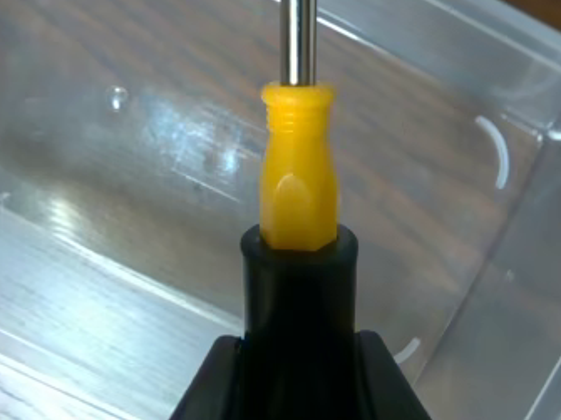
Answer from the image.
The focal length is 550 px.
measured depth of point <541, 109> (mm): 273
depth reading for point <545, 260> (mm): 285
camera-to-point <377, 204> distance (mm): 281
